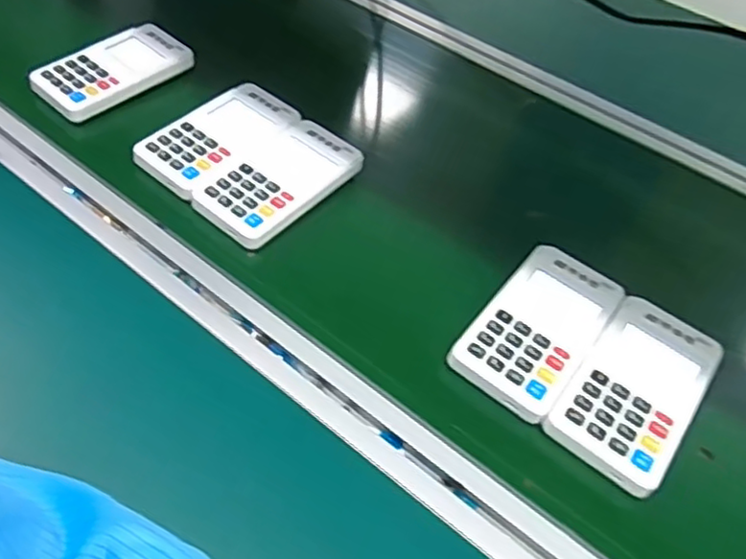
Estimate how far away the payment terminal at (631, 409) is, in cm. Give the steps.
Opposite edges: (684, 322), (592, 467)
Real size ≈ 11.3 cm
Size in pixels = √((684 − 592)² + (467 − 322)²) = 172 px
Focal length ≈ 640 px
Distance = focal length × real size / size in pixels = 640 × 11.3 / 172 = 42.0 cm
